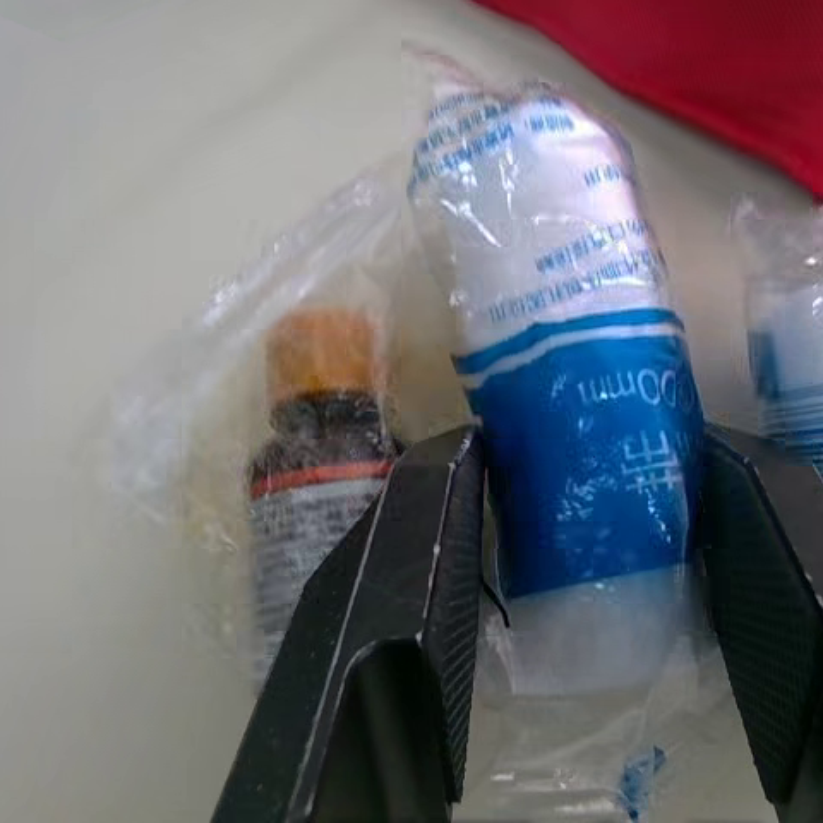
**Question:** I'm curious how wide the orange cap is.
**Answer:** 17 mm

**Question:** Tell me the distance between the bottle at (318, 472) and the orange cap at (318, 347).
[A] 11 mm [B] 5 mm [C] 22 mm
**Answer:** C

